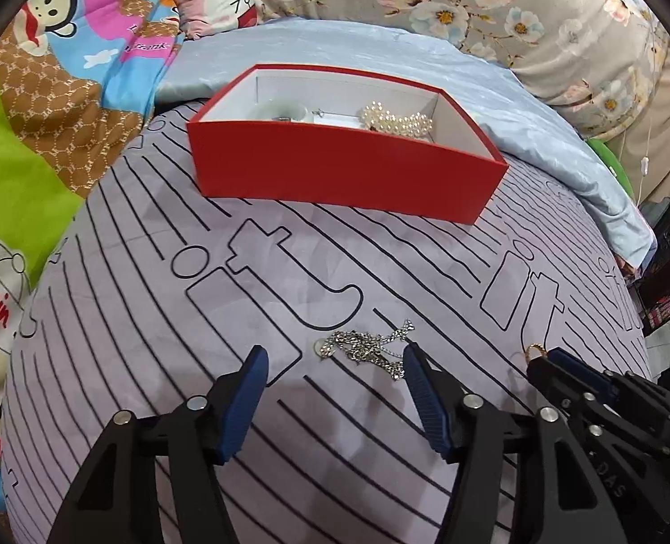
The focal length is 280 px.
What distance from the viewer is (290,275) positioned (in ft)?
0.536

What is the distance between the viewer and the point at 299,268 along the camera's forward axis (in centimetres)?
16.7

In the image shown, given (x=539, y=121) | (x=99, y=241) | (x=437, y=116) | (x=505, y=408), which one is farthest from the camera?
(x=539, y=121)

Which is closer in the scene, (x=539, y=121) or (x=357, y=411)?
(x=357, y=411)

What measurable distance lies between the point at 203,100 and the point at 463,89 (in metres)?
0.457

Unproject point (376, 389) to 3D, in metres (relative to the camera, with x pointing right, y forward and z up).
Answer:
(0.021, 0.133, -0.061)

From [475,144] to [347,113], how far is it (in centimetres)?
16.8

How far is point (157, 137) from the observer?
0.786 feet

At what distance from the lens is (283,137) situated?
154mm

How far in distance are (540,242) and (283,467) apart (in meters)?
0.285

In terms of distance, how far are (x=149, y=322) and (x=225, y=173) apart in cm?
11.2

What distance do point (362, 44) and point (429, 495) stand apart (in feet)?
2.597

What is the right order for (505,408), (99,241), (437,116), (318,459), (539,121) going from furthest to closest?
(539,121)
(437,116)
(99,241)
(505,408)
(318,459)

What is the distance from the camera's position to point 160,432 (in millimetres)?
61

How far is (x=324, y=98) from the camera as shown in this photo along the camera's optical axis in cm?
28.4

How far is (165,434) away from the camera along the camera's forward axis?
0.060 meters

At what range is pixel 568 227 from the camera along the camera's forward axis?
0.250 m

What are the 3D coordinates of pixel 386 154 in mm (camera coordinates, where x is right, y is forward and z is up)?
(33, 163, 75)

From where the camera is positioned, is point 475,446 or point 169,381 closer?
point 475,446

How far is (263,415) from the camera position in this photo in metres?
0.118

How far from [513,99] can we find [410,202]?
0.683 m

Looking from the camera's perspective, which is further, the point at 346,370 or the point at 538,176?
the point at 538,176

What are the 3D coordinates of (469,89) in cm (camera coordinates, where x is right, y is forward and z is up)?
(27.2, 41.8, 37.0)
